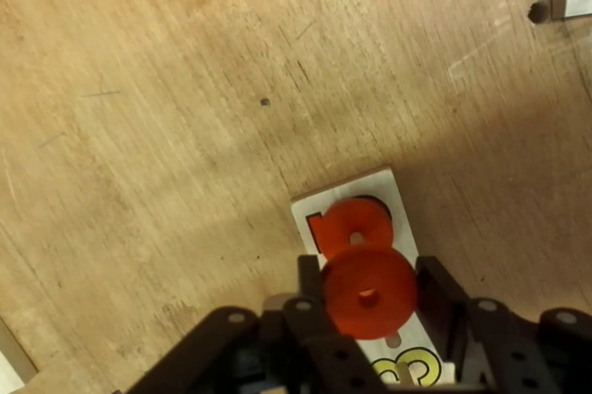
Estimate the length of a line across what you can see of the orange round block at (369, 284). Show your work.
Physical size ≈ 3.6 cm
Edges: (364, 243), (377, 338)
Apparent size = √((377 - 364)² + (338 - 243)²) = 96 px
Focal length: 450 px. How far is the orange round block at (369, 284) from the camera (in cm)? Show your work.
Distance = focal length × physical size / apparent size = 450 × 3.6 / 96 = 16.9 cm
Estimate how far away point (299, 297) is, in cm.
12.9
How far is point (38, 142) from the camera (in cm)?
23.9
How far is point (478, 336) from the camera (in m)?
0.106
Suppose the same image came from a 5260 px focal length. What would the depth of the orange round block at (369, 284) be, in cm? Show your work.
Distance = focal length × physical size / apparent size = 5260 × 3.6 / 96 = 197.2 cm
